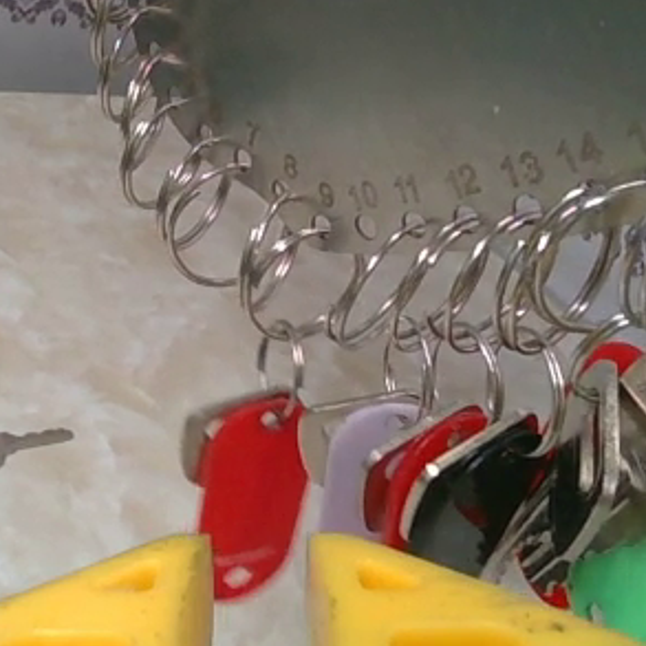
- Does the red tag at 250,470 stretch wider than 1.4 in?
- no
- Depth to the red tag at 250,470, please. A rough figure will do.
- around 17 cm
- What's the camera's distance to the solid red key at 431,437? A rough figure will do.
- around 13 cm
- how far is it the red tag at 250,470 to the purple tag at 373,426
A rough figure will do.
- around 4 cm
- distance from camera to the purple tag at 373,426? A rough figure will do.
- around 14 cm
